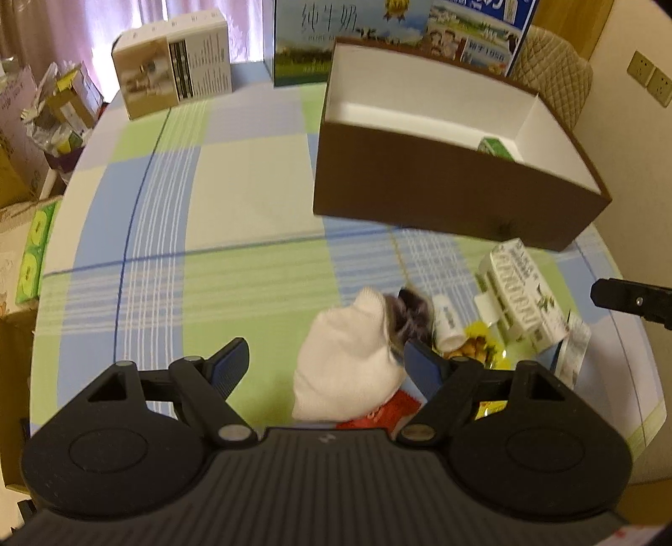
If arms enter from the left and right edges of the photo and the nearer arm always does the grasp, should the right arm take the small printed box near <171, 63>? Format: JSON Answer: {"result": "no"}
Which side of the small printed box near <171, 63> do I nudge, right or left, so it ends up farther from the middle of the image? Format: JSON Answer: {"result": "right"}
